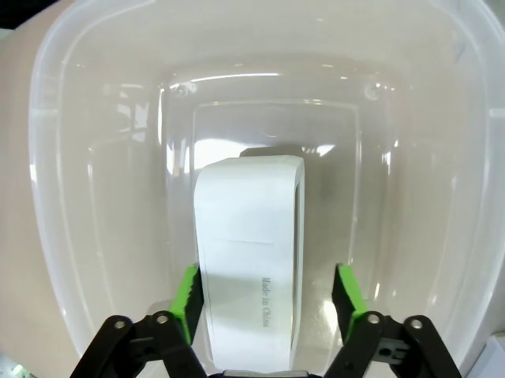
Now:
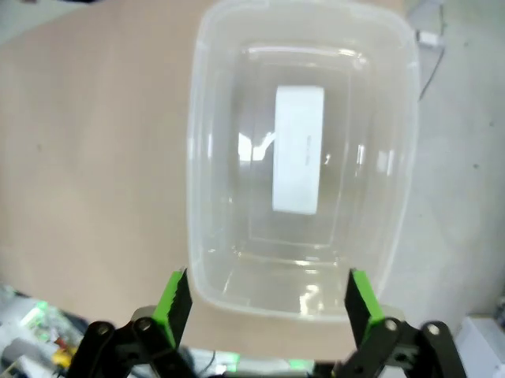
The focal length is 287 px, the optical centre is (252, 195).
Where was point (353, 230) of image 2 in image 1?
hidden
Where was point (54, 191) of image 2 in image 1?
out of view
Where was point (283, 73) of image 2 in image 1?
[234, 119]
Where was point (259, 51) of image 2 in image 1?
[191, 82]
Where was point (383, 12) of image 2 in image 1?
out of view
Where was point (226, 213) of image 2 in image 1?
hidden
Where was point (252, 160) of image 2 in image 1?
hidden
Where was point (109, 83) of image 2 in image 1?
[17, 147]
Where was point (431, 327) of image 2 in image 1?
on the gripper
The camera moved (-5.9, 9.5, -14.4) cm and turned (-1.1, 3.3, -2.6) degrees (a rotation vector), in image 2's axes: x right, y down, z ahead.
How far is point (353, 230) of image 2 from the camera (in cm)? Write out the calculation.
Same point in image 1: hidden, so can't triangulate
Depth: about 36.5 cm
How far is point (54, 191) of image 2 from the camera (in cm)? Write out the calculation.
Same point in image 1: out of view, so can't triangulate
Depth: about 42.9 cm
